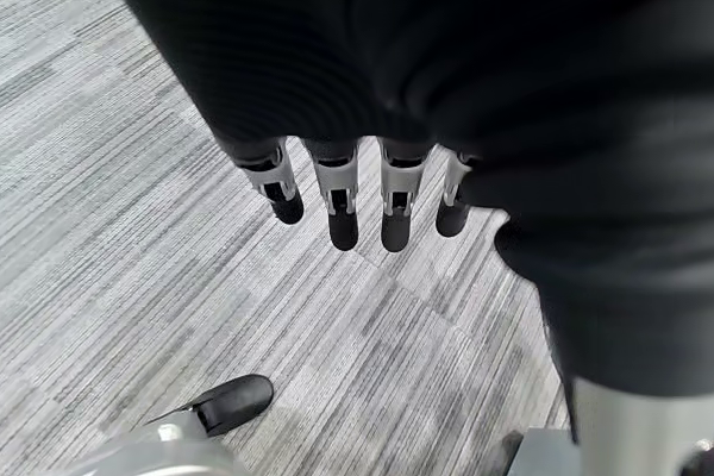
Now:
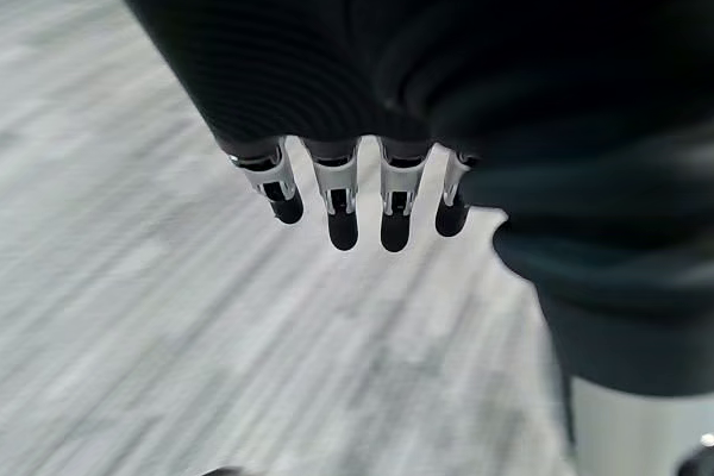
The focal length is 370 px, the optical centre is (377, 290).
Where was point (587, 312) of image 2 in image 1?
on the gripper
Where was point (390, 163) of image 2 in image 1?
on the gripper
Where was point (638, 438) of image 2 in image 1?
on the gripper
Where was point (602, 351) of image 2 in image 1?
on the gripper
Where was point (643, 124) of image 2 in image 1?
on the gripper
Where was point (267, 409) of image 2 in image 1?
[289, 329]
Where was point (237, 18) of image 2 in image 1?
on the gripper
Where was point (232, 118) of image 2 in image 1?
on the gripper
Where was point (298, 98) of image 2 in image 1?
on the gripper
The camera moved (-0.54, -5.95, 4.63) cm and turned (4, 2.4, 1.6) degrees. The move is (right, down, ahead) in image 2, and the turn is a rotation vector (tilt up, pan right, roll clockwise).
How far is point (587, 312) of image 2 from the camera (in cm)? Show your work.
Match in image 1: it moves with the camera, so can't triangulate
Depth ≈ 6.0 cm
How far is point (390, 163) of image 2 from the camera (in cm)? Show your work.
Match in image 1: it moves with the camera, so can't triangulate
Depth ≈ 13.8 cm
